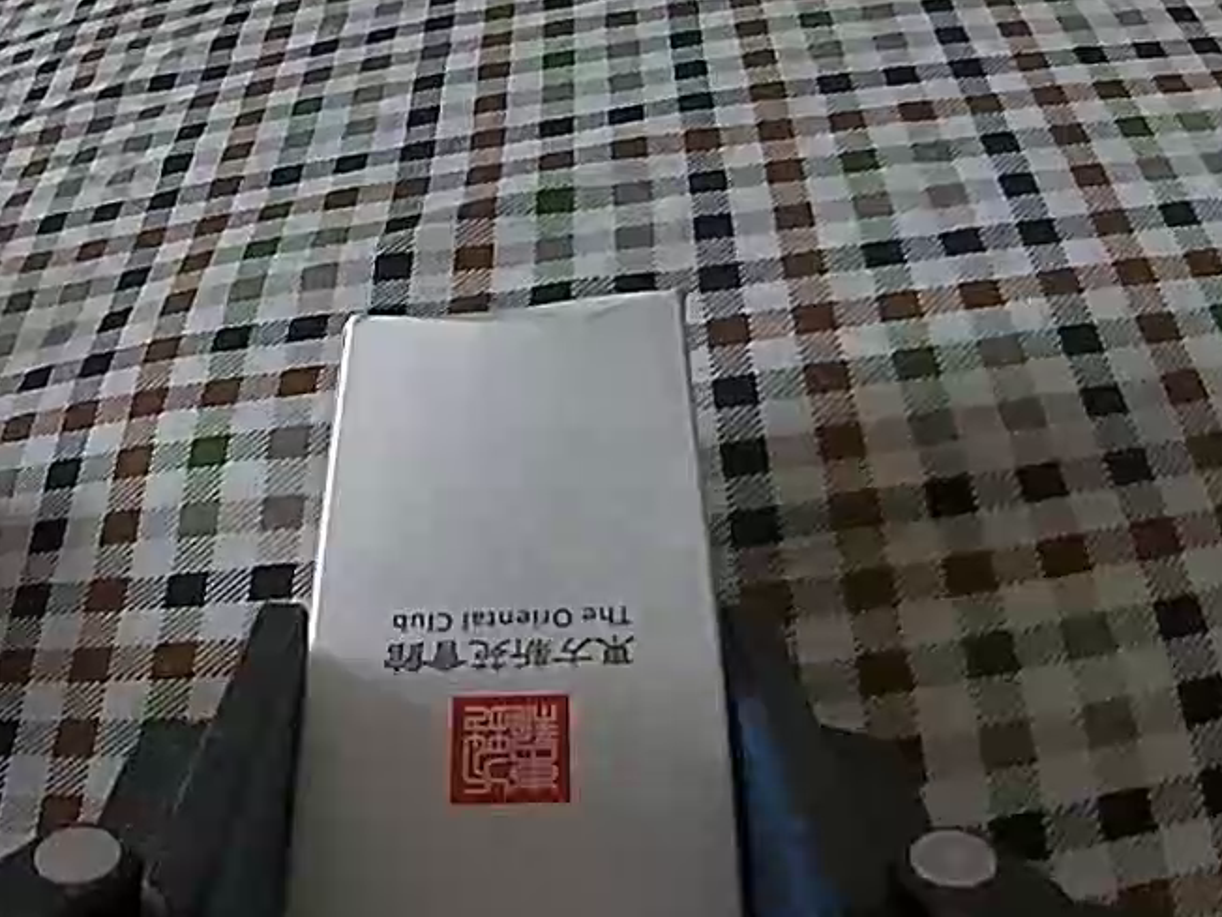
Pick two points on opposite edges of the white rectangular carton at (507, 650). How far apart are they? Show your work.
Real size ≈ 3.7 cm
Endpoints: (307, 663), (722, 637)
Apparent size = √((722 - 307)² + (663 - 637)²) = 416 px
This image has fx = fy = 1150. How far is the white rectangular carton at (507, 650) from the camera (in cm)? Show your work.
Depth = focal length × real size / apparent size = 1150 × 3.7 / 416 = 10.2 cm
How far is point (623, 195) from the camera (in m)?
0.182
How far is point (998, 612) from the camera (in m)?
0.121
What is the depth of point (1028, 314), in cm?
14.8
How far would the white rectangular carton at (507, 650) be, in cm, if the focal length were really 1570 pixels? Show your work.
Depth = focal length × real size / apparent size = 1570 × 3.7 / 416 = 14.0 cm
